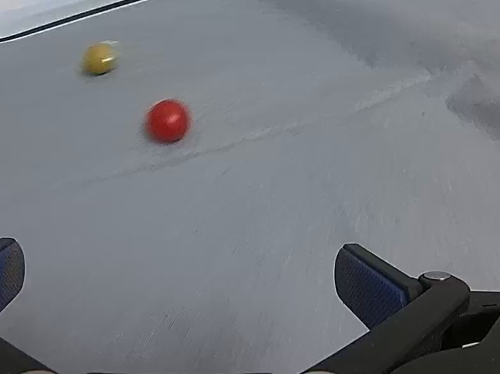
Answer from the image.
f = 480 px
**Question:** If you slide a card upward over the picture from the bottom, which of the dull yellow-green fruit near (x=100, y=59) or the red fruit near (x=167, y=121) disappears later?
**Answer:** the dull yellow-green fruit

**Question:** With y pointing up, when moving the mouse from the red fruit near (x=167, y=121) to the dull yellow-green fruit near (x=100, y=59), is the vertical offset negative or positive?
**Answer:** positive

